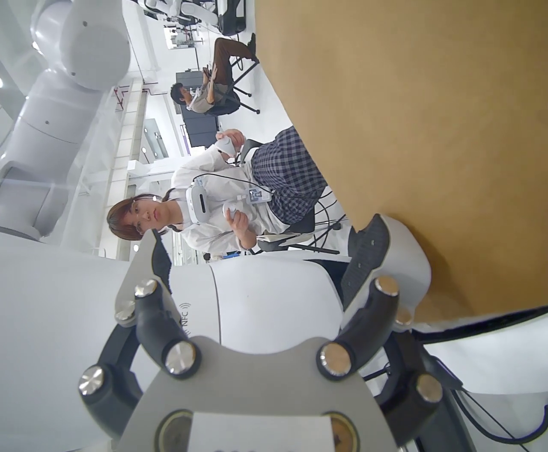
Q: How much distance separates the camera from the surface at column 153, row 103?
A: 504.6 centimetres
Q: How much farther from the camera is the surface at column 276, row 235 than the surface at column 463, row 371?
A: 60.1 centimetres
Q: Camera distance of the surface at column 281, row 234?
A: 103.4 centimetres
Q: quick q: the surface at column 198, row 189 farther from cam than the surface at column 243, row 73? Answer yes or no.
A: no
